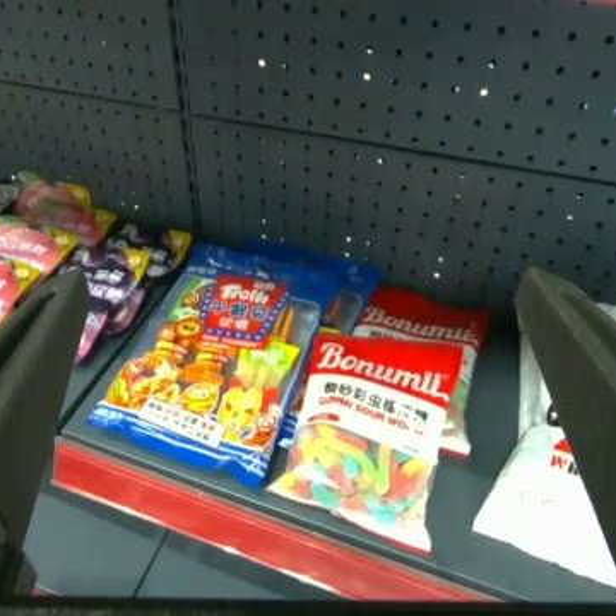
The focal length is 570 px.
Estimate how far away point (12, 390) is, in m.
0.091
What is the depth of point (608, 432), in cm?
9.1
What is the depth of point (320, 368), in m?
0.486
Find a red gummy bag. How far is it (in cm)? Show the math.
Location: (385, 420)
Edge pixels: (296, 414), (439, 448)
Span in the image = sqrt((439 - 296)^2 + (448 - 414)^2) = 147 px
Physical span ≈ 11.6 cm
Distance = focal length * physical span / span in the image = 570 * 11.6 / 147 = 45.0 cm
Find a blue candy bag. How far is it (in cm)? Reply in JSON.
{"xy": [221, 358], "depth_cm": 50.4}
